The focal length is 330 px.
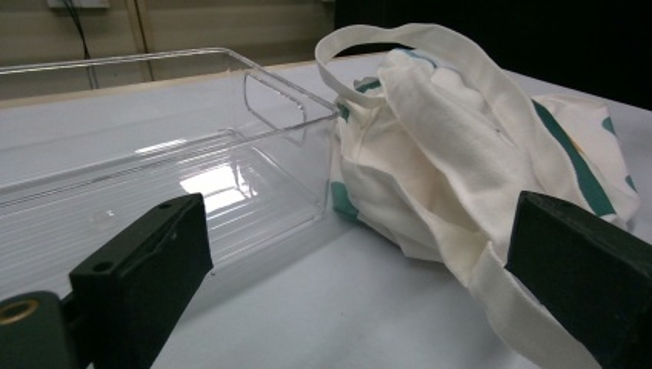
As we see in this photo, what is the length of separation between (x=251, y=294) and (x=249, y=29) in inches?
63.61

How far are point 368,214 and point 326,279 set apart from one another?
0.05 metres

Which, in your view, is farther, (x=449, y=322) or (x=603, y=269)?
(x=449, y=322)

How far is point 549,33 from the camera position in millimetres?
674

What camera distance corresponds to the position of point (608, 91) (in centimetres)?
59.9

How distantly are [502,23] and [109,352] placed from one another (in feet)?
3.01

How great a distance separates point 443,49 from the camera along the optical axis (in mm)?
284

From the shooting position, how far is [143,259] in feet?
0.21

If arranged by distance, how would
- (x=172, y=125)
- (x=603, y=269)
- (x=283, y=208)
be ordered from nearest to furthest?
(x=603, y=269) → (x=283, y=208) → (x=172, y=125)

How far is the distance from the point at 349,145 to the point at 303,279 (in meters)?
0.09

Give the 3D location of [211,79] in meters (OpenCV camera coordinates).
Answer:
(-0.099, -0.091, 0.288)

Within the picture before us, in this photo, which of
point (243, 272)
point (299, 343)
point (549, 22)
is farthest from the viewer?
point (549, 22)

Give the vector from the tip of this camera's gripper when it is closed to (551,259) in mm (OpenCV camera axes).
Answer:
(42, 9, -38)

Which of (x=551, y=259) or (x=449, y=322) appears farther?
(x=449, y=322)

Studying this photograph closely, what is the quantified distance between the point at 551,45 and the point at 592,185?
23.20 inches

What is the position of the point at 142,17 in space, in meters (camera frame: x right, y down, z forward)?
(-0.688, -0.625, 1.237)

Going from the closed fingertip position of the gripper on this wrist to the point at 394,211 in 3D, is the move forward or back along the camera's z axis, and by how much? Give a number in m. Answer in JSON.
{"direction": "forward", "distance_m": 0.080}

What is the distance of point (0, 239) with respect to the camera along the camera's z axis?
0.13 metres

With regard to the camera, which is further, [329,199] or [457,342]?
[329,199]

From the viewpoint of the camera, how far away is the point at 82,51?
3.764 feet

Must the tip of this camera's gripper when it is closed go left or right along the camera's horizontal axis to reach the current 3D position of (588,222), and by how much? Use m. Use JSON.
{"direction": "right", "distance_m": 0.047}

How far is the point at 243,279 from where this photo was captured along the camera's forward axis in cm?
19.0

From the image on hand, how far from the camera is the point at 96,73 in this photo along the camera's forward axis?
0.24m

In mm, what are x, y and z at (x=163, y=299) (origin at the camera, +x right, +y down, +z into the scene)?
(-34, 24, 70)

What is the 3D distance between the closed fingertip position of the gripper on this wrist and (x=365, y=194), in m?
0.09

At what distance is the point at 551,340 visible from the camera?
0.10 meters

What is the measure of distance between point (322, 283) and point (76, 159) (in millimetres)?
229
